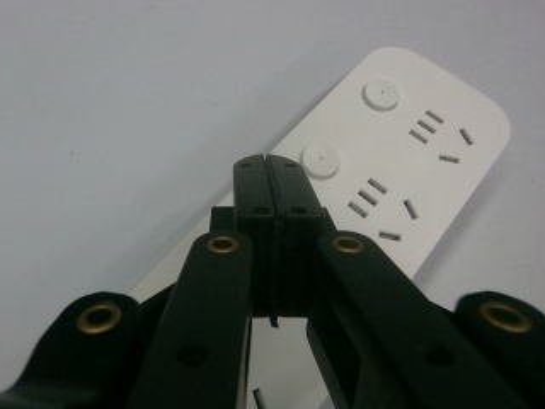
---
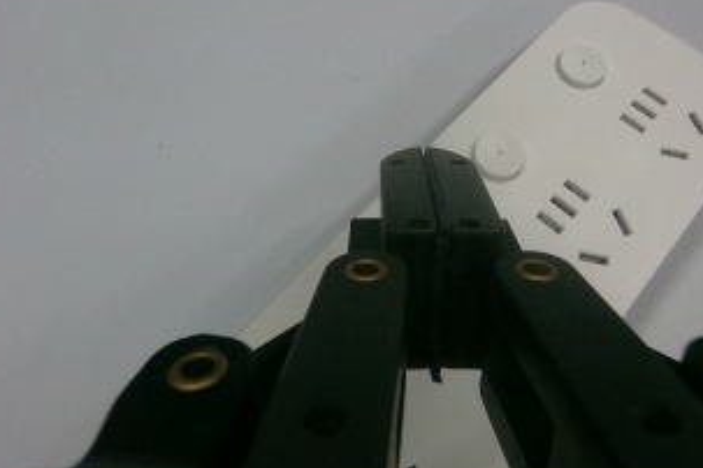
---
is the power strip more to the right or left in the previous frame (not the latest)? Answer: Right
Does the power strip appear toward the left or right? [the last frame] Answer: Right
